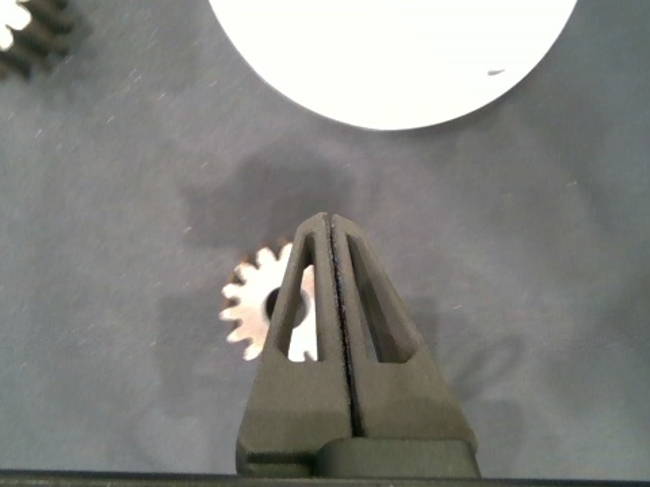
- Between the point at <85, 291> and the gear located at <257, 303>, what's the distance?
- about 0.065 metres
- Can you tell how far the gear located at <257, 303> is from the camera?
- about 0.150 metres
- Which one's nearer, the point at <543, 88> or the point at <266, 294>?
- the point at <266, 294>
